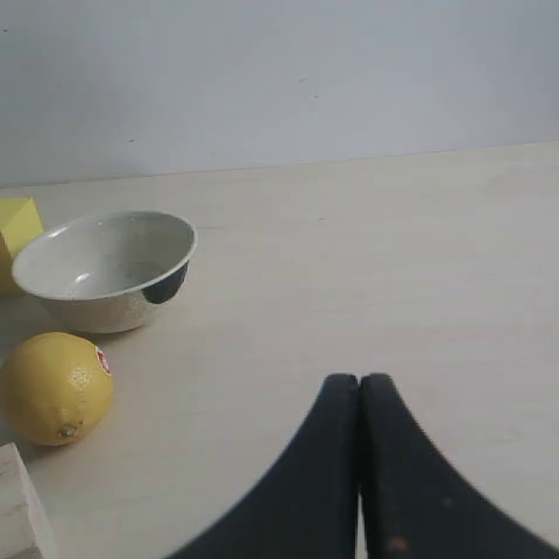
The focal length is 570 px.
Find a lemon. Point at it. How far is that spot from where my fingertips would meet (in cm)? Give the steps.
Where the fingertips would meet: at (360, 419), depth ≈ 12.0 cm
Lemon: at (52, 388), depth ≈ 31.2 cm
Forward = object depth - fingertip depth = 31.2 - 12.0 = 19.2 cm
Right of the fingertips ≈ -16.3 cm
Down from the fingertips ≈ 3.6 cm
Straight-line distance = √(forward² + right² + down²) = √(19.2² + (-16.3)² + 3.6²) = 25.4 cm
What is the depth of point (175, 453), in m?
0.334
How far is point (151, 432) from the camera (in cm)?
34.7
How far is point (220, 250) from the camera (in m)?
0.525
